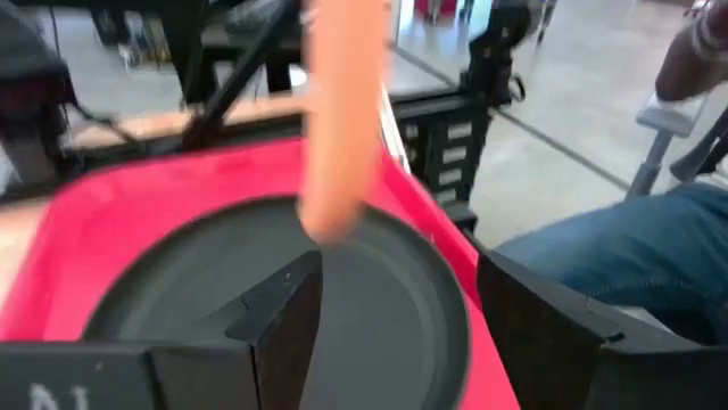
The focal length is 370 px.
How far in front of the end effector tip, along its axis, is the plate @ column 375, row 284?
Approximately 15.9cm
